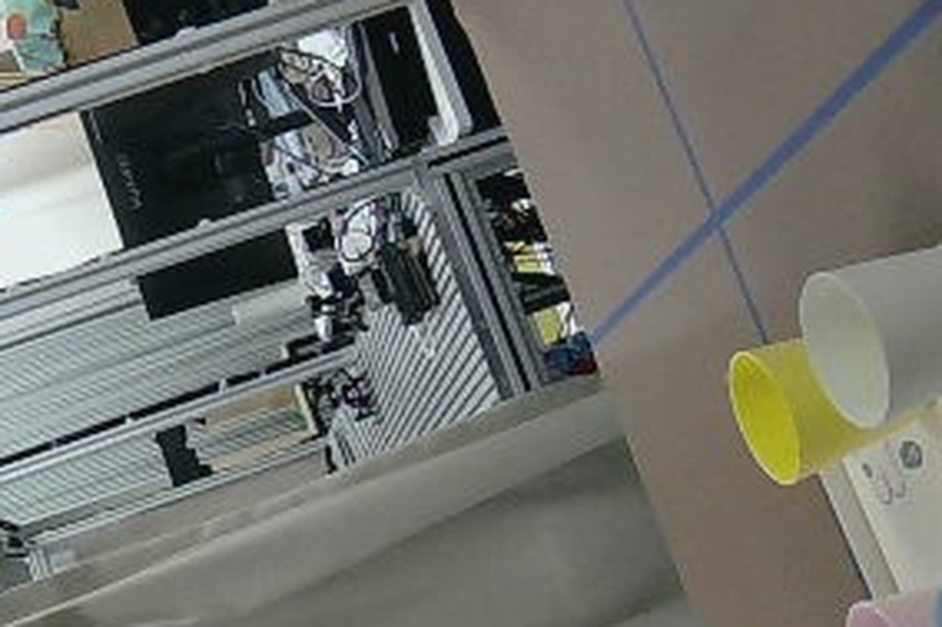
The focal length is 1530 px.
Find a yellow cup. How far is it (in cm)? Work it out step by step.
Pixel: (791, 426)
Edge pixels: (775, 345), (831, 458)
Size in pixels = √((831 − 775)² + (458 − 345)²) = 126 px
True size ≈ 6.5 cm
Depth = focal length × true size / size in pixels = 1530 × 6.5 / 126 = 78.9 cm
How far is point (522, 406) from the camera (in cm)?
201.5
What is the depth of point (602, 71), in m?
1.144
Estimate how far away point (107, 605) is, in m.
1.969
